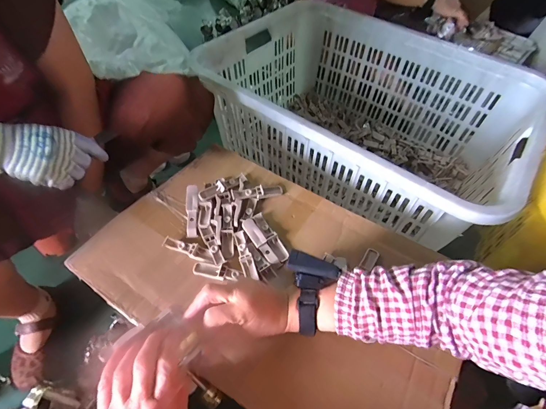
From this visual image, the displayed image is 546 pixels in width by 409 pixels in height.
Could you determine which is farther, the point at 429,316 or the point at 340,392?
the point at 340,392

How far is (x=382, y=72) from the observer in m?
0.94

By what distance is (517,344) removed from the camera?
0.24m

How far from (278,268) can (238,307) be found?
0.482 feet

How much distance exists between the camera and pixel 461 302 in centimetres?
28.8

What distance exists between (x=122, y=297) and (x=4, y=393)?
0.52 metres

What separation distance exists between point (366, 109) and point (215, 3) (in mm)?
1527

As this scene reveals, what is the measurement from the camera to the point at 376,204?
0.64m

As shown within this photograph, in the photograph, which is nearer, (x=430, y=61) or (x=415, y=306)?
(x=415, y=306)

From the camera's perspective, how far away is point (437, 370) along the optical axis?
15.21 inches

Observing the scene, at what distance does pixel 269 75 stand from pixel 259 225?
0.70 m

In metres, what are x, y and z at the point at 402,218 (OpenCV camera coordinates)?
(0.282, 0.030, 0.620)

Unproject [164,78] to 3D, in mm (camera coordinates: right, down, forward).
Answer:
(-213, -248, 578)

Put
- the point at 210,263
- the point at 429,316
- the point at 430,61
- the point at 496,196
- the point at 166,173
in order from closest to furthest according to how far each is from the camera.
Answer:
the point at 429,316, the point at 210,263, the point at 496,196, the point at 430,61, the point at 166,173

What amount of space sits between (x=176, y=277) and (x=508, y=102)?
3.001ft

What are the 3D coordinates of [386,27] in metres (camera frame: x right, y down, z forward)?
(0.337, -0.525, 0.844)

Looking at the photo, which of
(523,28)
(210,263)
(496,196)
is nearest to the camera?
(210,263)

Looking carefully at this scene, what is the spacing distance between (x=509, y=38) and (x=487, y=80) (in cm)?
42.3

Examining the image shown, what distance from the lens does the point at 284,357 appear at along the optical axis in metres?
0.40

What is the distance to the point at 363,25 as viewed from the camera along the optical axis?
886mm

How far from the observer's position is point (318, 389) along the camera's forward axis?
38.2 centimetres

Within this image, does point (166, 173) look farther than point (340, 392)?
Yes

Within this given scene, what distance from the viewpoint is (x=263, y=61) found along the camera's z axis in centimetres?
96.8
